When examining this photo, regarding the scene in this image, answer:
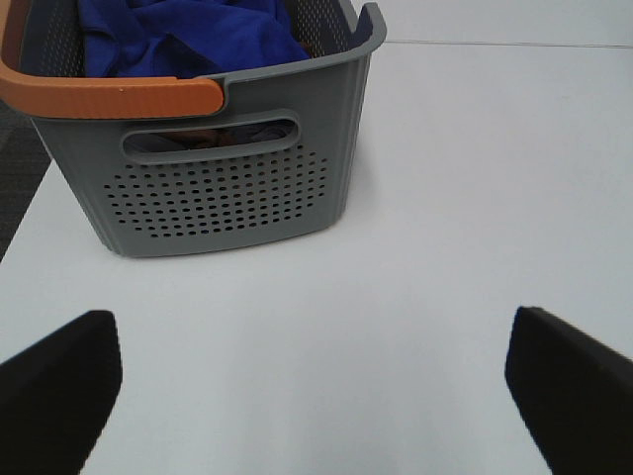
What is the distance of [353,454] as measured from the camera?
1.098 feet

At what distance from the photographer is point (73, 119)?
0.982ft

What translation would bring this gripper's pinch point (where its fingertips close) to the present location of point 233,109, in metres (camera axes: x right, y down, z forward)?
(-0.052, -0.100, 0.193)

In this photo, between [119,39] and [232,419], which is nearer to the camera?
[232,419]

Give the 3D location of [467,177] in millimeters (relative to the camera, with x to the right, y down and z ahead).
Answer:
(161, -40, 517)

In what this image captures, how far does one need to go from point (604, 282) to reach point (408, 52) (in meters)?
0.397

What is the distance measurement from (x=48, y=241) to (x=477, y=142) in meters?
0.453

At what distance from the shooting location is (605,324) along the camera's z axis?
406 mm

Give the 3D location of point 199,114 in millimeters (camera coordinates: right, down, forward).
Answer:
(-71, -63, 303)

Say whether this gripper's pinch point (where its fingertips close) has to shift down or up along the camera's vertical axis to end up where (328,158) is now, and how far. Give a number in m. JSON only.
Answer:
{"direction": "up", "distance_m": 0.077}

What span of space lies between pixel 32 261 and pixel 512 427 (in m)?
0.413

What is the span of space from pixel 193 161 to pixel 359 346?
191 mm

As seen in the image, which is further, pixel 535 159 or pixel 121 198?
pixel 535 159

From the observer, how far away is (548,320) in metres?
0.109

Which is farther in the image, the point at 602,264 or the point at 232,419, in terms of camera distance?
the point at 602,264

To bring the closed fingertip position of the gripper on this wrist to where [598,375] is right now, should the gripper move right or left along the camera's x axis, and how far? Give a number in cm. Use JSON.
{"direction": "right", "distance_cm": 5.1}

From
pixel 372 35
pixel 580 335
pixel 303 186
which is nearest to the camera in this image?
pixel 580 335

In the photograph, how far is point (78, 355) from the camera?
0.328ft

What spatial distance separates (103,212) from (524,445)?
35.1cm

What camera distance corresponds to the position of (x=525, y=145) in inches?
21.76

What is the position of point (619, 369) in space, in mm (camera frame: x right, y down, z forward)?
(55, 28, 88)

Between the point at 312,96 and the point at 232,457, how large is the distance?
249 mm

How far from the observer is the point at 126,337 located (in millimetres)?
388

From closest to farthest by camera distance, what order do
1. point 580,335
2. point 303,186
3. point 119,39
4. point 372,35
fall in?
1. point 580,335
2. point 372,35
3. point 303,186
4. point 119,39

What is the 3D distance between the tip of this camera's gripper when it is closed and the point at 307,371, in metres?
0.266

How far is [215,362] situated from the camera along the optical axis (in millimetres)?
376

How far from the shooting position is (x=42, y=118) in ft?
0.980
